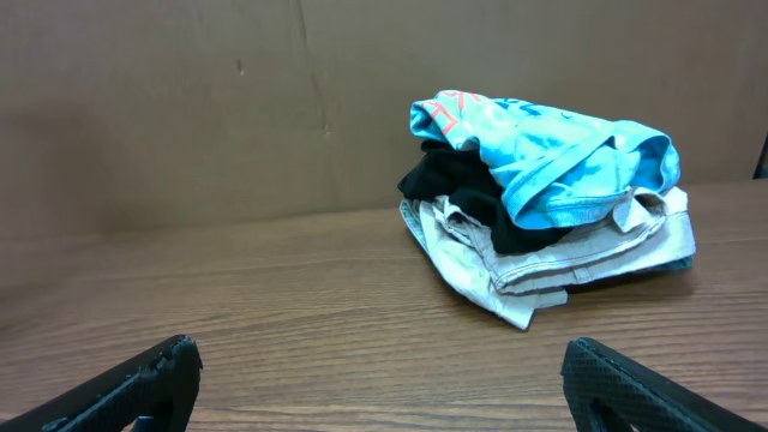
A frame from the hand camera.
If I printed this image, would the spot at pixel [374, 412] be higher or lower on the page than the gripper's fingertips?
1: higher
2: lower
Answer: 2
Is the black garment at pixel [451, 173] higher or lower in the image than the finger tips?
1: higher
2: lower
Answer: 1
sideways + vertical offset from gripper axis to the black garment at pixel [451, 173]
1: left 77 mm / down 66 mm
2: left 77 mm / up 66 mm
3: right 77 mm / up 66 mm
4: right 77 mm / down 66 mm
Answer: 4
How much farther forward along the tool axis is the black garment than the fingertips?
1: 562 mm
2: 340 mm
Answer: 2
